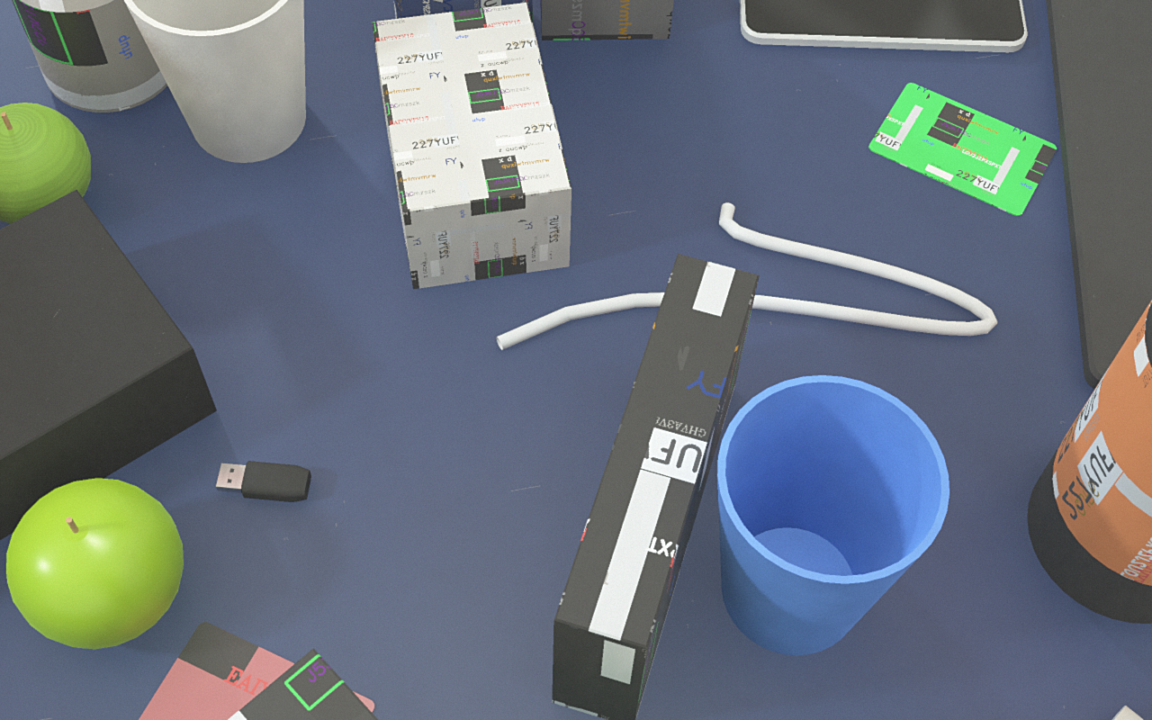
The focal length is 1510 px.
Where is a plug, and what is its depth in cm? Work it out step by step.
Position in the image: (265, 481)
Edges: (217, 476), (309, 485)
Size in the image = √((309 − 217)² + (485 − 476)²) = 92 px
Real size ≈ 4.2 cm
Distance from the camera = focal length × real size ÷ size in the image = 1510 × 4.2 ÷ 92 = 68.9 cm
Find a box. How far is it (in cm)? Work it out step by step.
Position in the image: (473, 145)
Edges: (456, 12), (497, 276)
Size in the image = √((497 − 456)² + (276 − 12)²) = 267 px
Real size ≈ 13.3 cm
Distance from the camera = focal length × real size ÷ size in the image = 1510 × 13.3 ÷ 267 = 75.2 cm
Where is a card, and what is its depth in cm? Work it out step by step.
Position in the image: (963, 148)
Edges: (889, 114), (1038, 181)
Size in the image = √((1038 − 889)² + (181 − 114)²) = 163 px
Real size ≈ 8.5 cm
Distance from the camera = focal length × real size ÷ size in the image = 1510 × 8.5 ÷ 163 = 78.7 cm
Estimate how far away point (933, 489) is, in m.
0.576
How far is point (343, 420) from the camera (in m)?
0.704
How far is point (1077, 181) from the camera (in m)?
0.770
